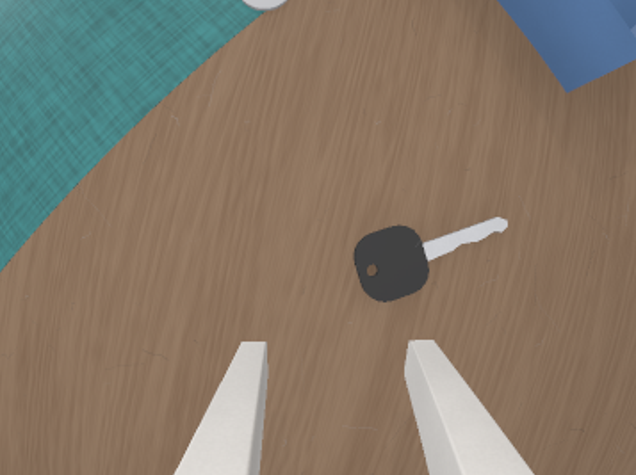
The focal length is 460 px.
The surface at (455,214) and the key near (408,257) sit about 2.3 cm from each other.
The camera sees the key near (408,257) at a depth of 14.9 cm.
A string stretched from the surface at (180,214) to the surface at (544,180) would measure 13.2 cm.
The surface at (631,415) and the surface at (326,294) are 15.3 cm apart.
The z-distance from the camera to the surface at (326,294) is 15.1 cm.
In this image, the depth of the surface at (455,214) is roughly 15.4 cm.
